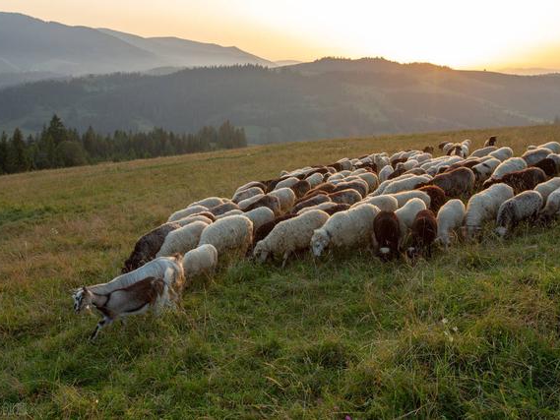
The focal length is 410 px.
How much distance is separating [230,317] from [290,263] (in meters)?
2.71

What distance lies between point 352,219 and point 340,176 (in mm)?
9033

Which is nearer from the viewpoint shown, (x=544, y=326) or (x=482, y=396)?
(x=482, y=396)

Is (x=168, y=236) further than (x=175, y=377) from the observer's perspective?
Yes

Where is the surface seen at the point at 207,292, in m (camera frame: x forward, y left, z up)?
(8.59, 1.51, -1.72)

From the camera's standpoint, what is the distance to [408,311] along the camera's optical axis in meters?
6.26

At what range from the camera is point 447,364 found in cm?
483

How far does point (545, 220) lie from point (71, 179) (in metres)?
36.4

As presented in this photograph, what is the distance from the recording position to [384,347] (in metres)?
5.32

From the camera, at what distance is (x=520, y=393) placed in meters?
4.44

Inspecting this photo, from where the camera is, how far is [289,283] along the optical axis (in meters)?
8.29

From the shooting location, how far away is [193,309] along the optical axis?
7949 mm

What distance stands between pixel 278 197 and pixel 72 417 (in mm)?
11236

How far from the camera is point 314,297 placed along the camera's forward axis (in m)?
7.71

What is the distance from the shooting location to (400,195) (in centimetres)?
1198

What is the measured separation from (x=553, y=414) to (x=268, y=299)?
485 cm

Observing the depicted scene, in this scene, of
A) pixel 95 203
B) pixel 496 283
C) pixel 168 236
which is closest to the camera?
pixel 496 283

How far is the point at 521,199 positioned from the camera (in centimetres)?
956

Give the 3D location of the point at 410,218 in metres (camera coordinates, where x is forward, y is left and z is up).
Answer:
(10.11, -3.22, -0.22)

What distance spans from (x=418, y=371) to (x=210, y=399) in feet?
8.70

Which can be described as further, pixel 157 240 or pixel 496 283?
pixel 157 240

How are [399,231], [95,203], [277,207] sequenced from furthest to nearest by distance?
[95,203], [277,207], [399,231]

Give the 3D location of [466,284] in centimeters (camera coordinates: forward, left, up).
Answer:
(661, -300, -121)
